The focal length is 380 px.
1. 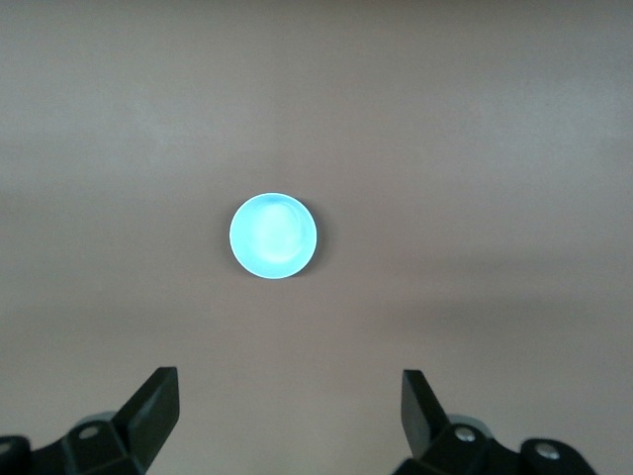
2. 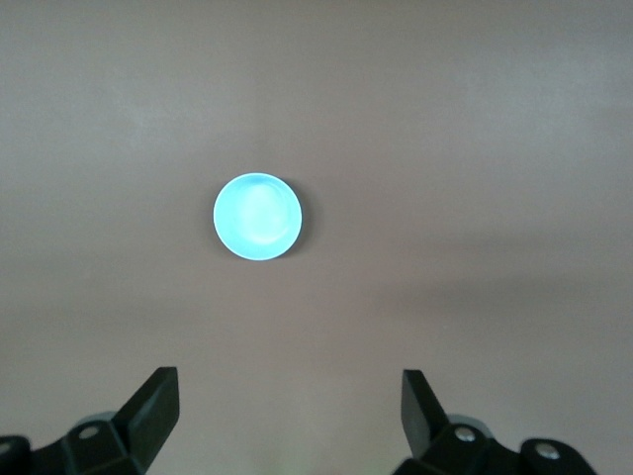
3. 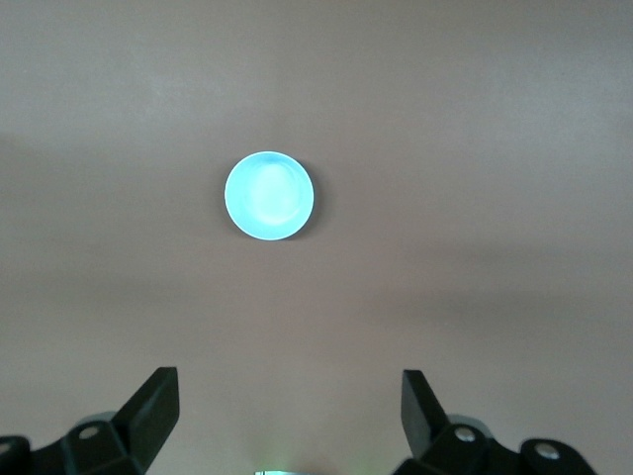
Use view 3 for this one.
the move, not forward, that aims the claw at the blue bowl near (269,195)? 5.7 centimeters left and 7.7 centimeters up to line up with the blue bowl near (269,195).
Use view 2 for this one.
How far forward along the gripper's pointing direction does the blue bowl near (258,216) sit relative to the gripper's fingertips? 40.4 centimeters more.
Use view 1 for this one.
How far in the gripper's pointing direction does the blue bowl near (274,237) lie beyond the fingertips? That'd be 40.7 centimeters.
